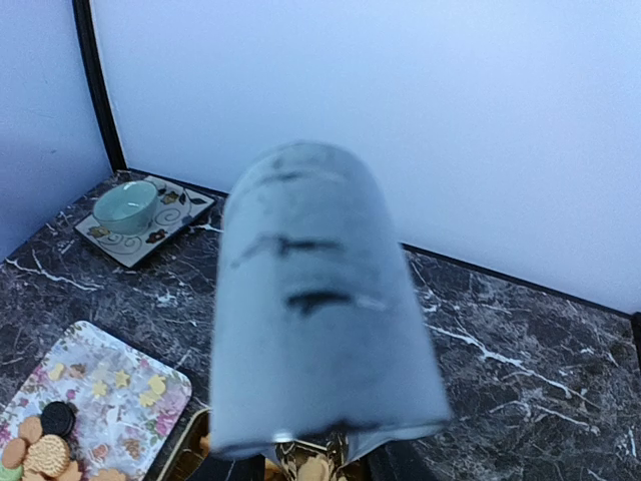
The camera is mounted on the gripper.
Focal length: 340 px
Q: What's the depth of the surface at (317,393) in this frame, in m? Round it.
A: Roughly 0.06m
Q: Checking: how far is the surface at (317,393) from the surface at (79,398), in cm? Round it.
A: Roughly 41cm
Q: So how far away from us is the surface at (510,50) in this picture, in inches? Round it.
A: Roughly 13in
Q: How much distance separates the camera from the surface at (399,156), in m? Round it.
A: Roughly 0.47m
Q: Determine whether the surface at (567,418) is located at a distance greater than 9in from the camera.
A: Yes
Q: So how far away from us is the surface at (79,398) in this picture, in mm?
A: Roughly 315mm
